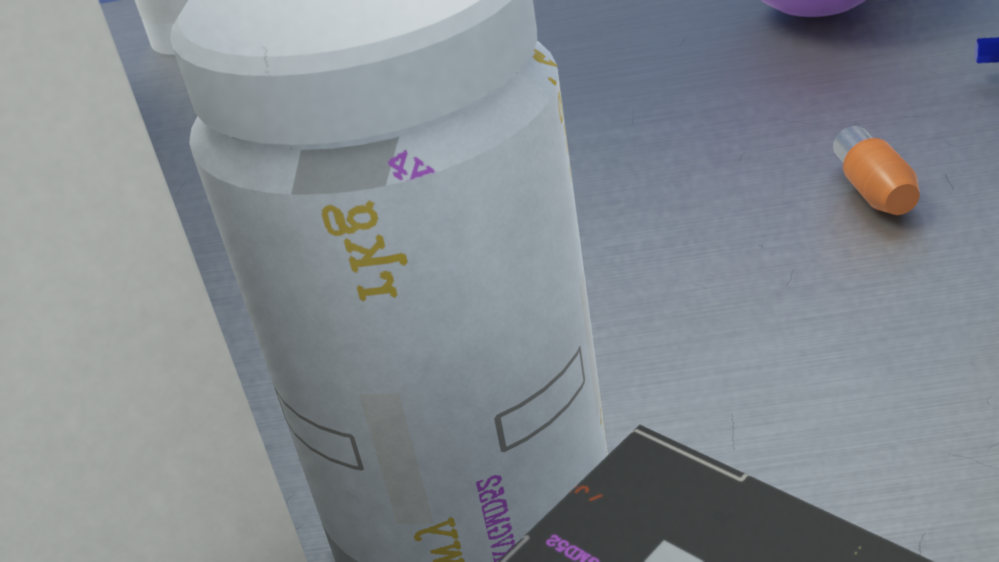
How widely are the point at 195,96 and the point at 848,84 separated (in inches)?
10.89

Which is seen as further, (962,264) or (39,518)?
(962,264)

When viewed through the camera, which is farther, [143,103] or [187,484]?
[143,103]

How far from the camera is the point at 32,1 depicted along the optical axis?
11.3cm

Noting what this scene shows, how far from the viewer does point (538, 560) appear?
142 millimetres

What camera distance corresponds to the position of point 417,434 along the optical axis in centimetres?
19.1

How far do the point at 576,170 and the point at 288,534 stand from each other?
0.737ft

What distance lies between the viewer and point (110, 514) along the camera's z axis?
14.6 centimetres

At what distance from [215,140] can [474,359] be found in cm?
5.4

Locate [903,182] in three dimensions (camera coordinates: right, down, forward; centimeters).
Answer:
(11.2, -2.7, 30.9)

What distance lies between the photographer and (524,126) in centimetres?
17.1

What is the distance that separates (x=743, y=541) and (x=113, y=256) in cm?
8.4

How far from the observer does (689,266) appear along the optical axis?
31.4 centimetres

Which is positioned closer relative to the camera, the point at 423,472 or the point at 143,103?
the point at 423,472

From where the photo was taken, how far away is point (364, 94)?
0.516 ft

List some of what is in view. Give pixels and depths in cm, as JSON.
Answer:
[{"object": "jar", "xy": [404, 259], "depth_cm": 17.1}]

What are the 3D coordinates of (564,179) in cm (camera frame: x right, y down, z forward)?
(1.1, -1.7, 18.8)

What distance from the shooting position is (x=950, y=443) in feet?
0.805
